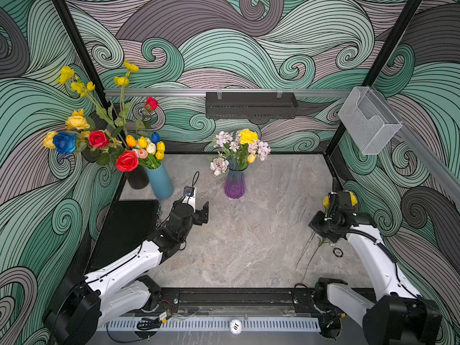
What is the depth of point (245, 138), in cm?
78.1
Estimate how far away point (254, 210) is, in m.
1.00
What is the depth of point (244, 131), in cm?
79.8
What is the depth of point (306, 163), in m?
1.19
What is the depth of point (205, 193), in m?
1.06
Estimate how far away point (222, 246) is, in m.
0.89
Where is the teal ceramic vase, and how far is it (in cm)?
(162, 183), 95.1 cm
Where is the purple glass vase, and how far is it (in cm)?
(234, 189), 99.1 cm
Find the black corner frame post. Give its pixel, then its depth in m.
(332, 144), 1.214 m
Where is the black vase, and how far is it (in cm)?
(140, 179), 104.4 cm
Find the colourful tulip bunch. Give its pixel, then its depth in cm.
(150, 151), 77.2 cm
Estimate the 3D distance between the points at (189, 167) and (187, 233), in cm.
57.7
